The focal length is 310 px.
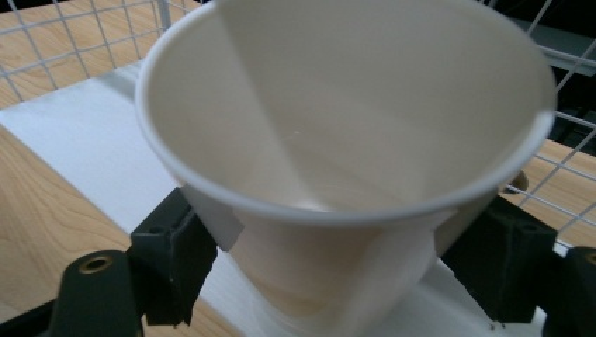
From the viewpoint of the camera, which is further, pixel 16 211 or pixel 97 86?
pixel 97 86

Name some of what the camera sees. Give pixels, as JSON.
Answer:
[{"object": "empty white paper cup", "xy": [338, 141]}]

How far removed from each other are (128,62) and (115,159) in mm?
160

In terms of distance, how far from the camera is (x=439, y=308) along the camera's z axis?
14.6cm

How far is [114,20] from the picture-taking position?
0.375 meters

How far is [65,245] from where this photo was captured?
16.7 centimetres

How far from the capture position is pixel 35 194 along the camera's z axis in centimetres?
18.9

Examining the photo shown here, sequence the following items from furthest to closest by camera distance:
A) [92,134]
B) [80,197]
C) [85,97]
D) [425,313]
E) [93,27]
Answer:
[93,27], [85,97], [92,134], [80,197], [425,313]

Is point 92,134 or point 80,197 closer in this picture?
point 80,197

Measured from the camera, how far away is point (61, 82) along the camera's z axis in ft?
0.895

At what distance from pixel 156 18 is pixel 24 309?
12.89 inches

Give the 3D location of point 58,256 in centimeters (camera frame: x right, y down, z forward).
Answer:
(-12.8, 4.7, 16.2)

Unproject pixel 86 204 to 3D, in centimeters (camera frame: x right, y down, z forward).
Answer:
(-13.0, 2.2, 18.7)

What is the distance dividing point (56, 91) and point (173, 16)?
0.197 metres

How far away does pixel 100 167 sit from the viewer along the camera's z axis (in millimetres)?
189

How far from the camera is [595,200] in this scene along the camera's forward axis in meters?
0.231

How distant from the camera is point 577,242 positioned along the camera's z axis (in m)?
0.198
